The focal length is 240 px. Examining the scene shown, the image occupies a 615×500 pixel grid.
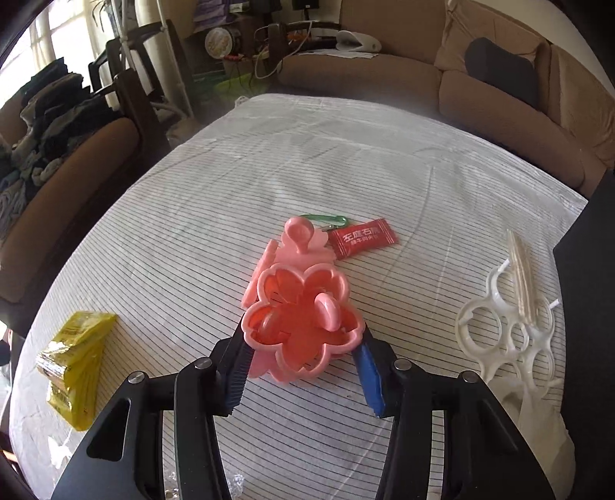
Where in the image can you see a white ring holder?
[504, 339]

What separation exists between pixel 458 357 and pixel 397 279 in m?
0.066

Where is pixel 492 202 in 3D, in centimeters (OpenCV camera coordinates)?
(19.2, -5.4, 17.7)

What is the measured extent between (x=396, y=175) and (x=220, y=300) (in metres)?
0.186

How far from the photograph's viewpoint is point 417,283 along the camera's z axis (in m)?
0.141

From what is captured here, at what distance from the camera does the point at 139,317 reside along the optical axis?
0.474ft

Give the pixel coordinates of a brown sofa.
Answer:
[500, 100]

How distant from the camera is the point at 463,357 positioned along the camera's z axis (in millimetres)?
109

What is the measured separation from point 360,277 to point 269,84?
1.030m

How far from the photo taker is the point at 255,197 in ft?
0.665

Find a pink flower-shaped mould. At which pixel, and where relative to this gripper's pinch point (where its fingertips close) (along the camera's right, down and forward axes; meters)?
(304,327), offset (0.000, -0.007, -0.035)

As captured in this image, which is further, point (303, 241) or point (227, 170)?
point (227, 170)

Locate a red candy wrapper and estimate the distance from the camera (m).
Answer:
(363, 239), 0.163 m

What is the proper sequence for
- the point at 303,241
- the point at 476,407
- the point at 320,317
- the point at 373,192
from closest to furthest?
the point at 476,407 < the point at 320,317 < the point at 303,241 < the point at 373,192

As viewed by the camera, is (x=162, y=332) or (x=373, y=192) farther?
(x=373, y=192)

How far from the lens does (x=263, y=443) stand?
96 millimetres

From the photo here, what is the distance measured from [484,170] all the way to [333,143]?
18.4 cm

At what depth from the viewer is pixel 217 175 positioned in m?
0.231

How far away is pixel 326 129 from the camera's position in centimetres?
25.9

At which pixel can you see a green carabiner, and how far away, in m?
(327, 219), 0.178 m

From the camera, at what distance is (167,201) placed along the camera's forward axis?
0.219m

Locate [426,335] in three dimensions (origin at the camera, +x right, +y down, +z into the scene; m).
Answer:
(0.073, 0.047, 0.120)
